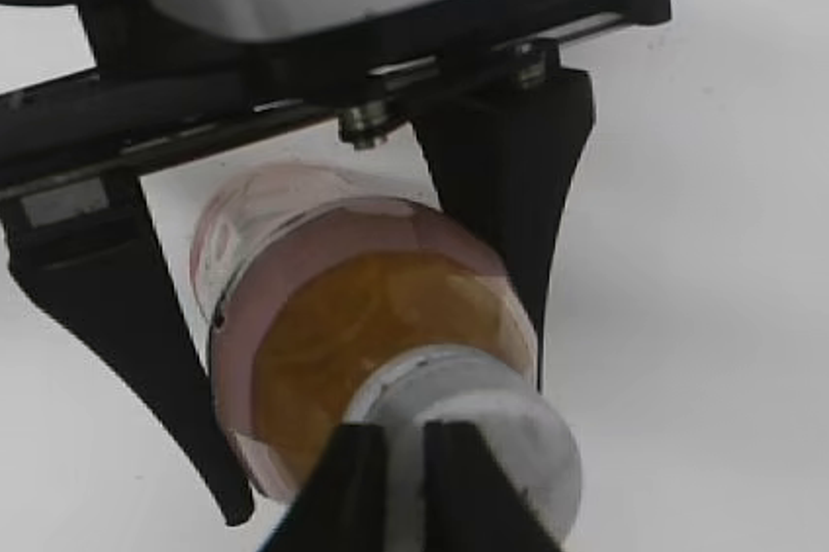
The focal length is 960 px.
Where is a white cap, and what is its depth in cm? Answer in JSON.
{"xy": [528, 443], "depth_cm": 11.6}
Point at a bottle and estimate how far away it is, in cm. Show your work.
Location: (356, 323)
Endpoints: (216, 409), (529, 321)
Size in the image = sqrt((529 - 216)^2 + (409 - 321)^2) = 325 px
Physical size: about 5.4 cm
Distance from the camera = focal length * physical size / size in the image = 960 * 5.4 / 325 = 16.0 cm
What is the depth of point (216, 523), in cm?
32.6
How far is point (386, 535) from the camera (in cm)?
11.4
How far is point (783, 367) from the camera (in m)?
0.370
